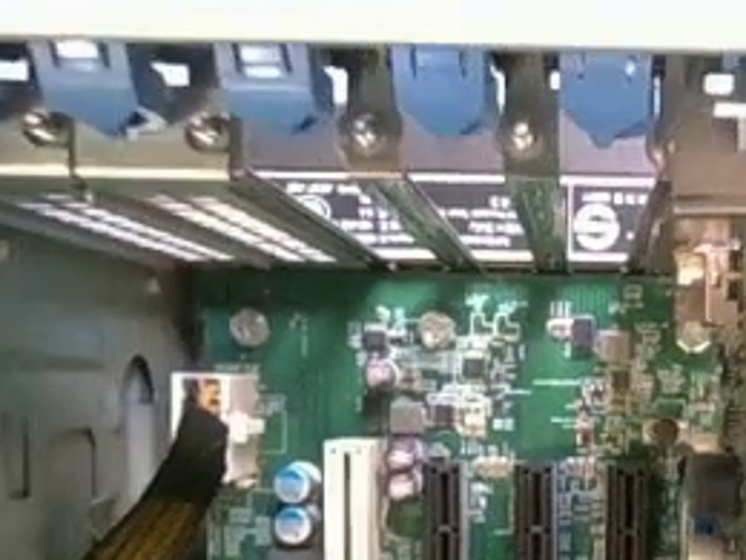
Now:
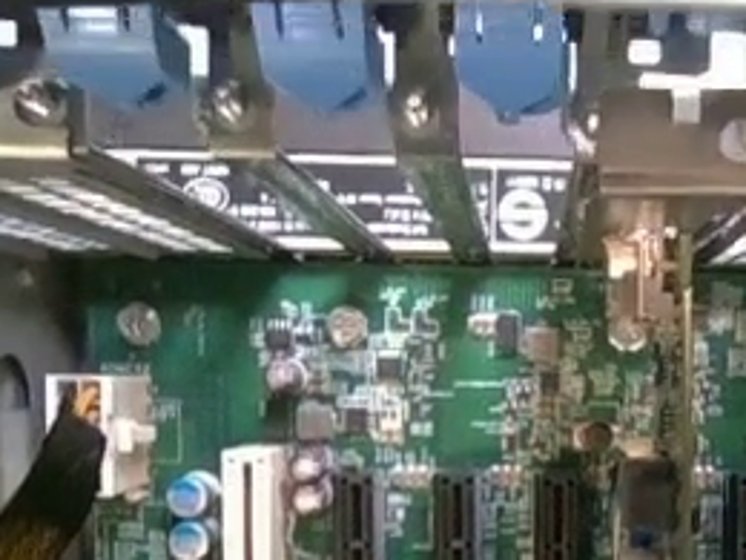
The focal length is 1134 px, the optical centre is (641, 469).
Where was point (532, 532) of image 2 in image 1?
[604, 519]
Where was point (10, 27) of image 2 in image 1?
[183, 69]
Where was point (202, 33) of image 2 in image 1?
[342, 72]
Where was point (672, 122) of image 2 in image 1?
[739, 149]
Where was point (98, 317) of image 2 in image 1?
[213, 321]
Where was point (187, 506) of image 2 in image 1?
[292, 493]
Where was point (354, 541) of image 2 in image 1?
[442, 525]
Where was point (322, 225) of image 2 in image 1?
[423, 237]
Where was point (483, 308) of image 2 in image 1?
[560, 313]
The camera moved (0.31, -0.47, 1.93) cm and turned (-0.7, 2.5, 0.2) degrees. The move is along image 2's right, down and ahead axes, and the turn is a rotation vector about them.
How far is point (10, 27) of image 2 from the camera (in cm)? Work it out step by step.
Same point in image 1: (183, 69)
Lens distortion: too large to triangulate
Depth ≈ 11.6 cm
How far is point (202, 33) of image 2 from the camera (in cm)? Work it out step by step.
Same point in image 1: (342, 72)
Lens distortion: small
Without the rotation = (342, 72) rotated by (0.7, -2.5, -0.2) degrees = (286, 52)
Shift in x = 286 - 202 = 84 px
Pixels from centre = 286 - 641 = -355 px
Depth = (focal length × move right - pixels from centre × move ahead) / shift = (1134 × 0.31 - (-355) × 1.93) / 84 = (351.54 - (-685.15)) / 84 = 1036.69 / 84 = 12.3 cm
